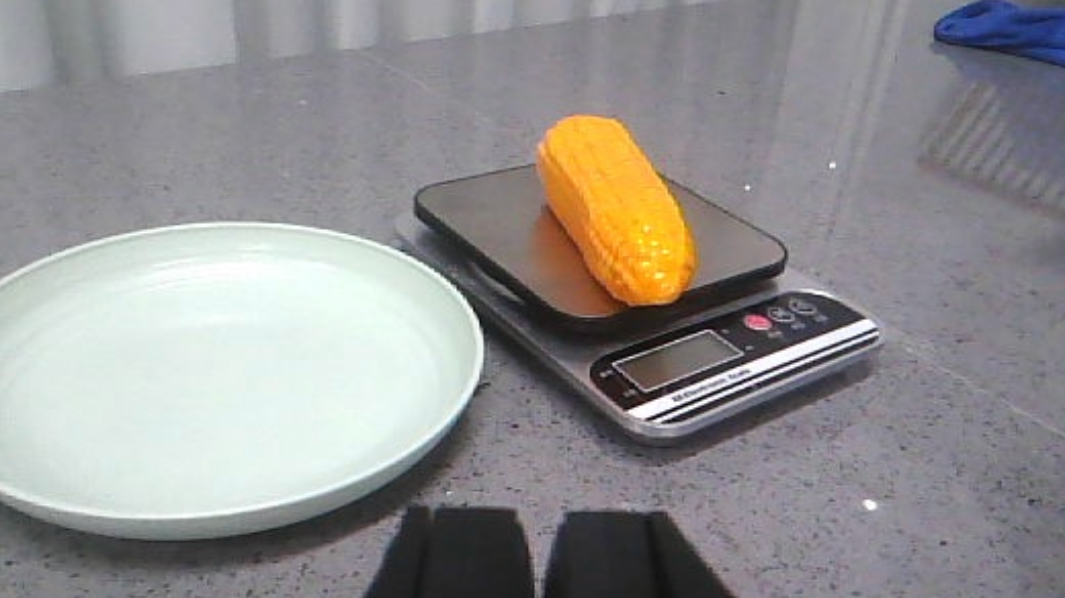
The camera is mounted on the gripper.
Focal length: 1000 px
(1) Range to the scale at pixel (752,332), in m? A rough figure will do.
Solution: about 0.43 metres
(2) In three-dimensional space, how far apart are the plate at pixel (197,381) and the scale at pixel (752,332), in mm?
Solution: about 229 millimetres
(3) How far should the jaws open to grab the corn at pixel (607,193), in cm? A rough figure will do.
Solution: about 5 centimetres
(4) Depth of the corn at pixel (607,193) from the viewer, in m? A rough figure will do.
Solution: about 0.42 metres
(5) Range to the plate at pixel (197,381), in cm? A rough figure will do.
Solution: about 39 centimetres
